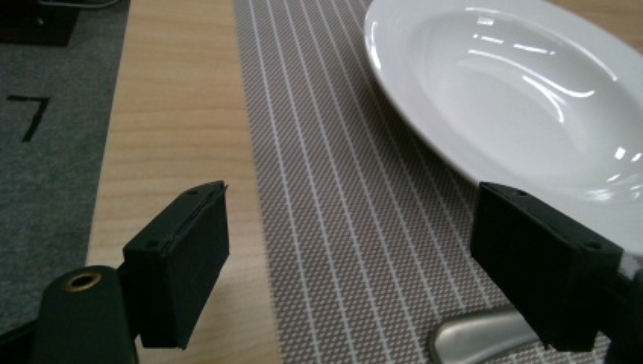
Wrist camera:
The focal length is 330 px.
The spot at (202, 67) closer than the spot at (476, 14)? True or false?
true
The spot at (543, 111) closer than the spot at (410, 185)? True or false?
false
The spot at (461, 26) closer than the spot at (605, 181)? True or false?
false
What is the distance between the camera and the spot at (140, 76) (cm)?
about 17.5 centimetres
